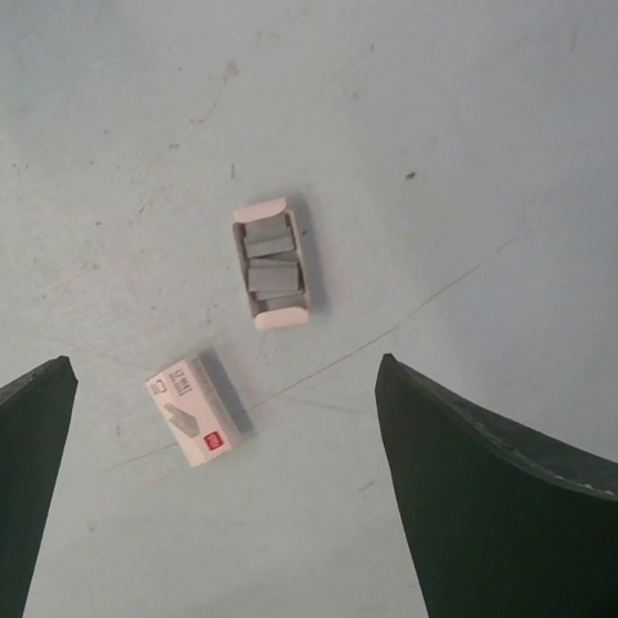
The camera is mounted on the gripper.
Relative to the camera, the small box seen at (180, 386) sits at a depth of 29.8 centimeters.
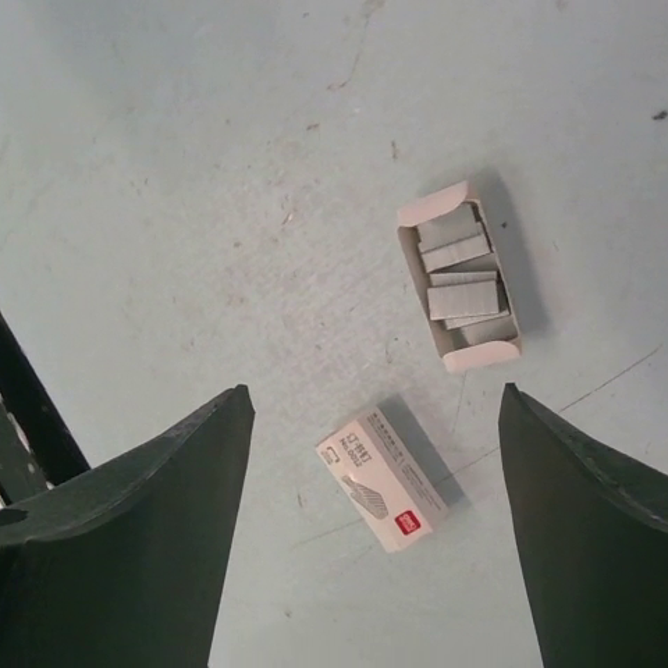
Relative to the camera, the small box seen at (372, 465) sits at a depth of 24.1 centimeters.
